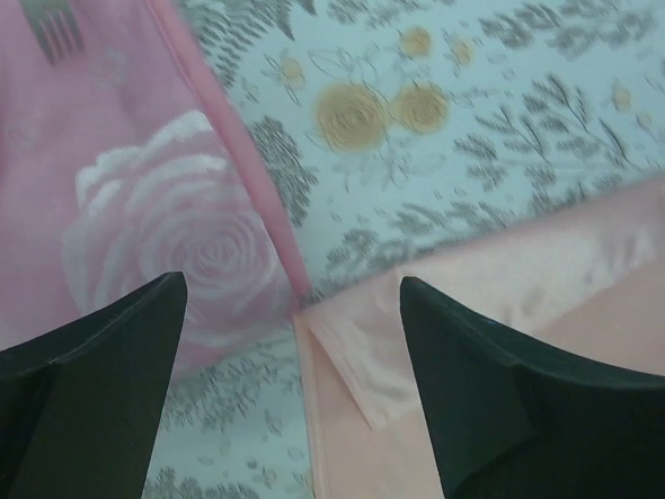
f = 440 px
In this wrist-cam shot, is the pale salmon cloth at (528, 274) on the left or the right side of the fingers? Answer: right
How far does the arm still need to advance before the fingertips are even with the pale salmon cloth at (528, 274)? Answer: 6.1 centimetres
